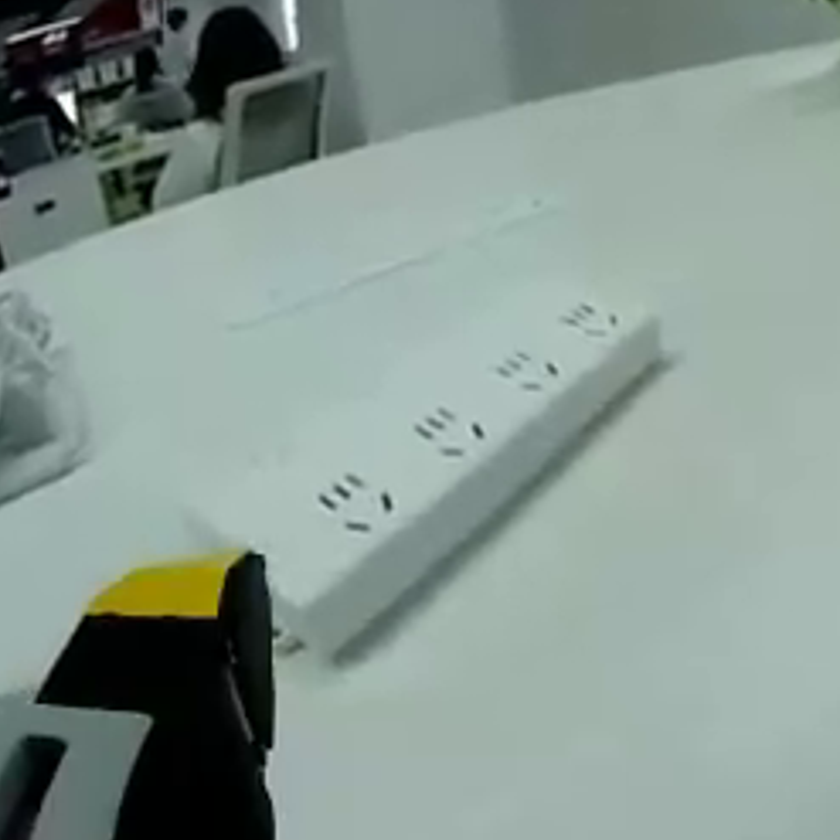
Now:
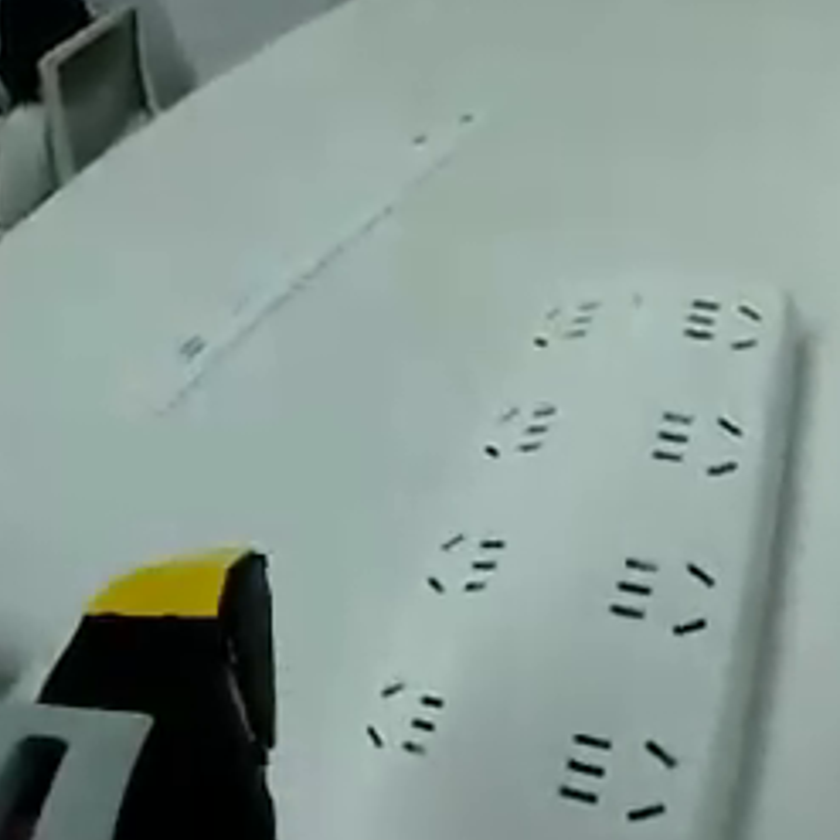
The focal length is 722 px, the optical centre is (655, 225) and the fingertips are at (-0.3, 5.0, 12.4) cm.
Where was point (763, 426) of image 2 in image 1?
[576, 379]
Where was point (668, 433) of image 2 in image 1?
[511, 361]
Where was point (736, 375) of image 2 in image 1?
[577, 347]
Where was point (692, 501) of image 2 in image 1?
[500, 397]
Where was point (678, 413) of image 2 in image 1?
[525, 354]
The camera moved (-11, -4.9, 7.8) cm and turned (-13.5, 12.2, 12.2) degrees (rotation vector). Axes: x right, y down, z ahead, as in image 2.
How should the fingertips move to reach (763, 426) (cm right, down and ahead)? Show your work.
Match in image 1: (576, 379)
Lens distortion: small
With the camera's turn undone = (576, 379) rotated by (13.5, -12.2, -12.2) degrees = (436, 240)
Disparity in x = 436 - 763 = -327 px
Pixels from centre = 436 - 655 = -219 px
Depth = (focal length * move right - pixels from centre * move ahead) / disparity = (722 * (-11) - (-219) * 7.8) / (-327) = (-7942 - (-1708.2)) / (-327) = -6233.8 / (-327) = 19.1 cm
Right of the camera: about 2.9 cm
Down from the camera: about 5.5 cm
Offset = (right, down, depth) - fingertips = (2.9, 5.5, 19.1) - (-0.3, 5.0, 12.4) = (3.2, 0.5, 6.7) cm
Between the fingers? no
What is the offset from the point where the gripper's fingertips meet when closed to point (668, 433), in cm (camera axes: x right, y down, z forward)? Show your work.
Match in image 1: (511, 361)
Lens distortion: small
With the camera's turn undone = (511, 361) rotated by (13.5, -12.2, -12.2) degrees = (363, 238)
Disparity in x = 363 - 668 = -305 px
Pixels from centre = 363 - 655 = -292 px
Depth = (focal length * move right - pixels from centre * move ahead) / disparity = (722 * (-11) - (-292) * 7.8) / (-305) = (-7942 - (-2277.6)) / (-305) = -5664.4 / (-305) = 18.6 cm
Right of the camera = (x - centre x) * depth / focal length = (668 - 655) * 18.6 / 722 = 0.3 cm
Down from the camera = (y - centre y) * depth / focal length = (433 - 225) * 18.6 / 722 = 5.4 cm
Offset = (right, down, depth) - fingertips = (0.3, 5.4, 18.6) - (-0.3, 5.0, 12.4) = (0.6, 0.4, 6.2) cm
Between the fingers? no
